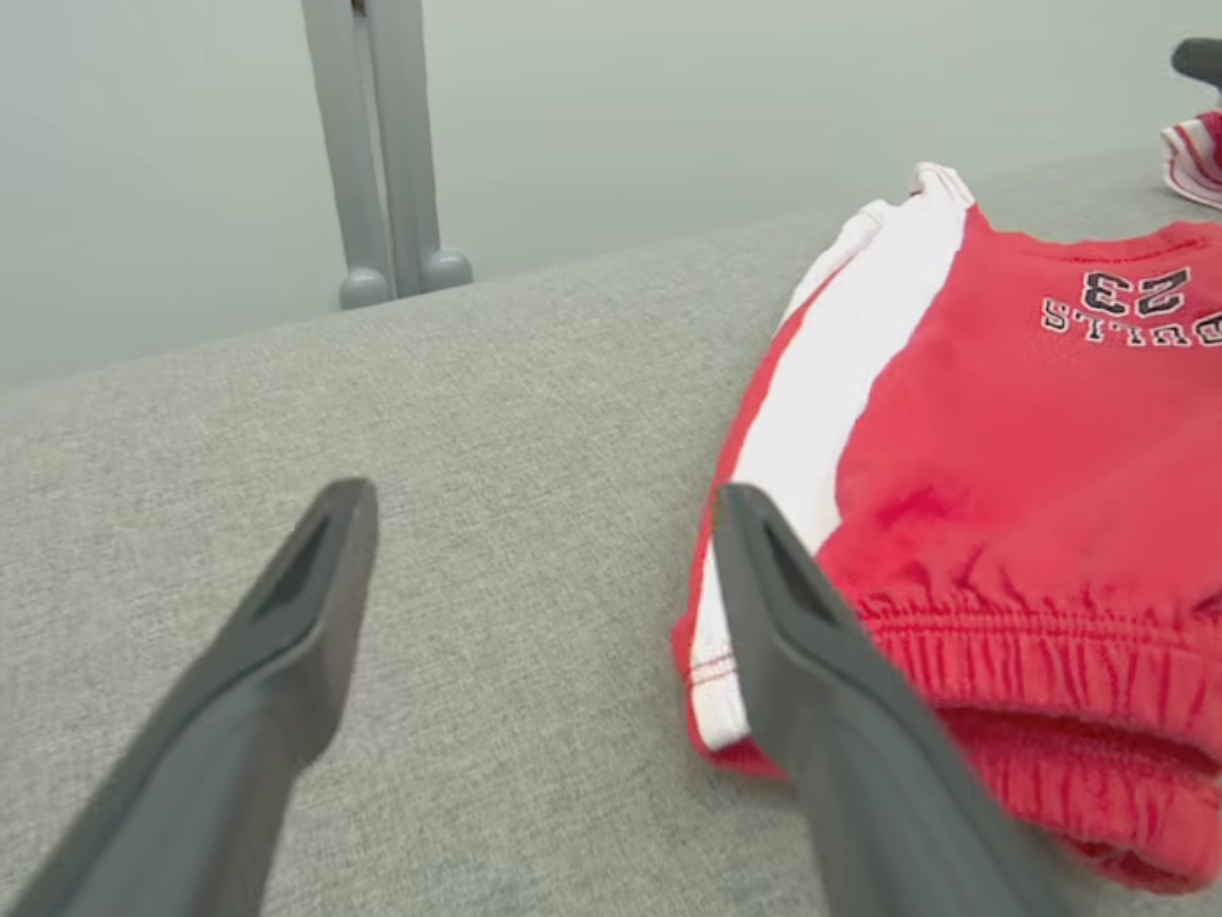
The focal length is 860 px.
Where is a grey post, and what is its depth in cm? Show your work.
Location: (369, 71)
Opposite edges: (313, 83), (426, 68)
Size in pixels = sqrt((426 - 313)^2 + (83 - 68)^2) = 114 px
True size ≈ 7.9 cm
Depth = focal length * true size / size in pixels = 860 * 7.9 / 114 = 59.6 cm
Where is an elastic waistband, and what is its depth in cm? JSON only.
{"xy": [1063, 702], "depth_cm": 14.1}
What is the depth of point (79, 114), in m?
0.53
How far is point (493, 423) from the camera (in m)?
0.29
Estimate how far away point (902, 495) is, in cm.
20.5
